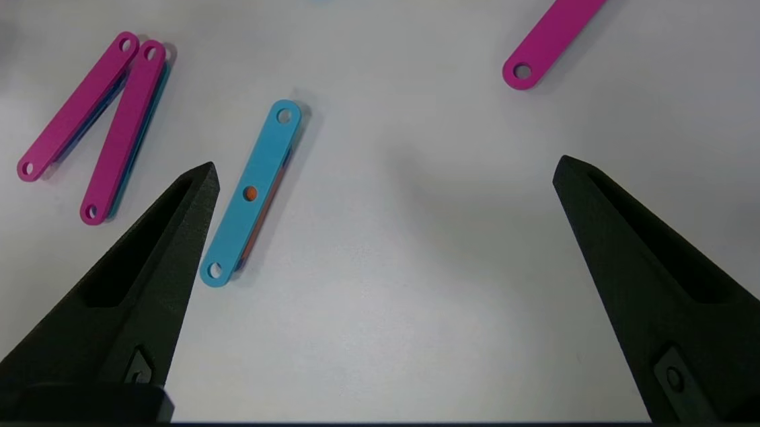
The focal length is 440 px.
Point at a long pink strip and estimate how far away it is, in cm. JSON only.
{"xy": [76, 111], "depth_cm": 29.8}
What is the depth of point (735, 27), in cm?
21.6
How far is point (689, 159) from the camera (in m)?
0.215
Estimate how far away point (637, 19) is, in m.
0.227
